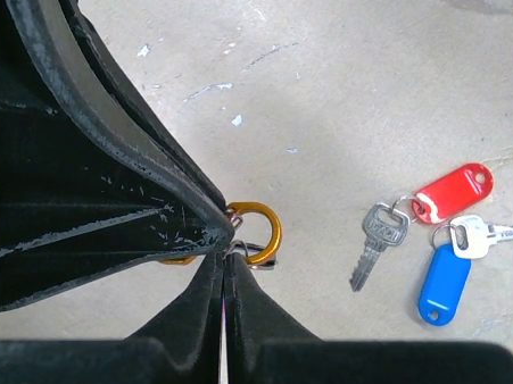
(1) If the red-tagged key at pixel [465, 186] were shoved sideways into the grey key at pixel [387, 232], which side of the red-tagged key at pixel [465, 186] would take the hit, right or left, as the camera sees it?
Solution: left
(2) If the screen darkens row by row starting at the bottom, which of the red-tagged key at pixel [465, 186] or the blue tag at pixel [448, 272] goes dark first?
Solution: the blue tag
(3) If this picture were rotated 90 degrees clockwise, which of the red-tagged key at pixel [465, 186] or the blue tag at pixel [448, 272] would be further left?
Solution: the blue tag
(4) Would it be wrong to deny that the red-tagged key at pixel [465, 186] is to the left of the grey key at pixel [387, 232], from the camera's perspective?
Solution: no
